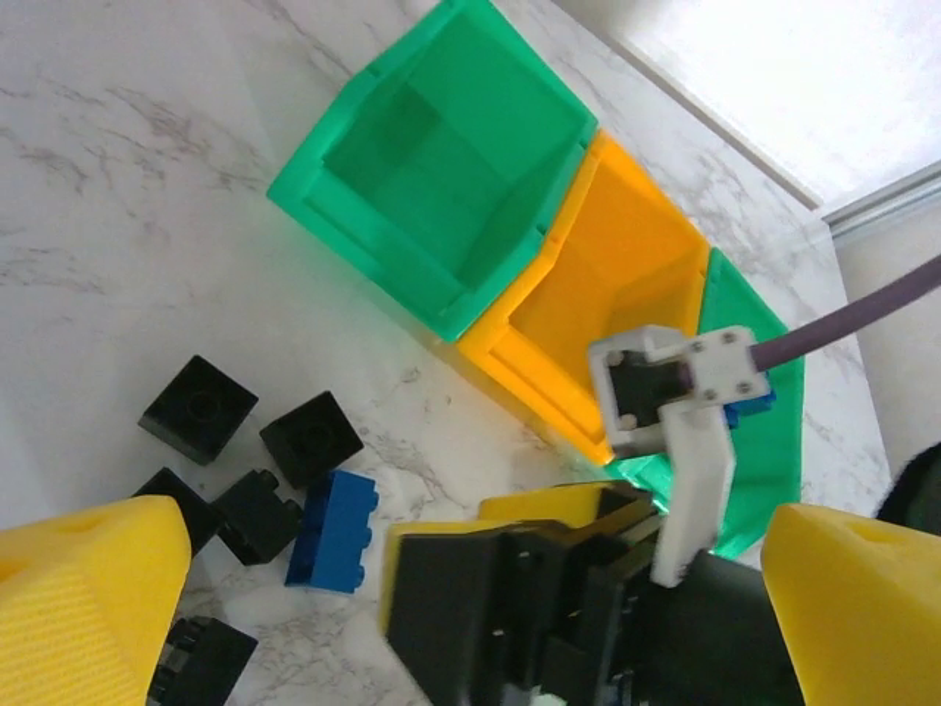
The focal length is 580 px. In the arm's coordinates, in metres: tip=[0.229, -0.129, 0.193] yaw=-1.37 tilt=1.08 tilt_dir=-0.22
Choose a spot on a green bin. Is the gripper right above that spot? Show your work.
Green bin: at (441, 177)
Going straight down, the gripper lands at: (199, 570)
Gap right in the image ≈ 0.103 m
Gap up in the image ≈ 0.250 m
Image right, in the arm's axes = (cos(yaw), sin(yaw)) = (cos(-1.37), sin(-1.37)) = (0.199, -0.980)
Image up, in the arm's axes = (-sin(yaw), cos(yaw)) = (0.980, 0.199)
Move = gap right × image right + gap up × image up = 0.103 × (0.199, -0.980) + 0.250 × (0.980, 0.199) = (0.265, -0.051) m
Target = tip + move = (0.229, -0.129) + (0.265, -0.051) = (0.494, -0.180) m
Length of the move = √(0.265² + (-0.051)²) = 0.270 m
Lined up (within 0.02 m)? 0.270 ≥ 0.02, so no
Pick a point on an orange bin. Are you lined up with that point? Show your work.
Orange bin: at (603, 294)
Going straight down, the gripper lands at: (199, 570)
Gap right in the image ≈ 0.253 m
Gap up in the image ≈ 0.211 m
Image right, in the arm's axes = (cos(yaw), sin(yaw)) = (cos(-1.37), sin(-1.37)) = (0.199, -0.980)
Image up, in the arm's axes = (-sin(yaw), cos(yaw)) = (0.980, 0.199)
Move = gap right × image right + gap up × image up = 0.253 × (0.199, -0.980) + 0.211 × (0.980, 0.199) = (0.257, -0.206) m
Target = tip + move = (0.229, -0.129) + (0.257, -0.206) = (0.486, -0.335) m
Length of the move = √(0.257² + (-0.206)²) = 0.329 m
Lined up (within 0.02 m)? 0.329 ≥ 0.02, so no
